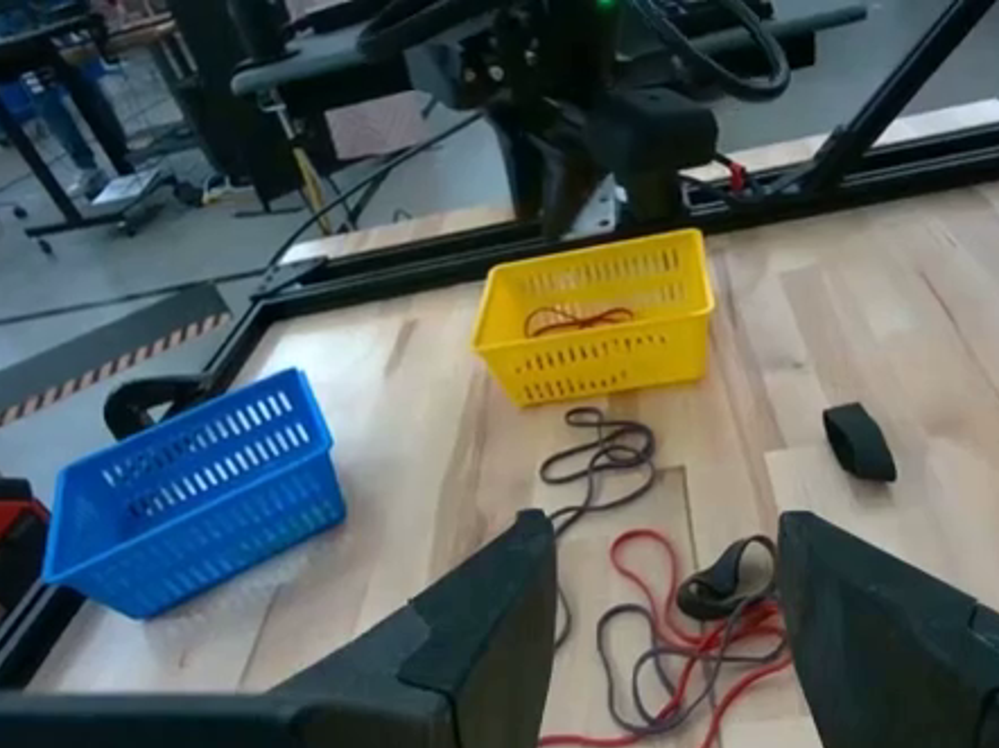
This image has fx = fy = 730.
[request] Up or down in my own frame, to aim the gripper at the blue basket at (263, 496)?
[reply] down
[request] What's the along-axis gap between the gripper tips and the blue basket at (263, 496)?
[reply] approximately 0.256 m
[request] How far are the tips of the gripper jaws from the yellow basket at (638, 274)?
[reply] approximately 0.439 m
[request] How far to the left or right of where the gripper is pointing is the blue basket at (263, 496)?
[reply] left by 0.194 m
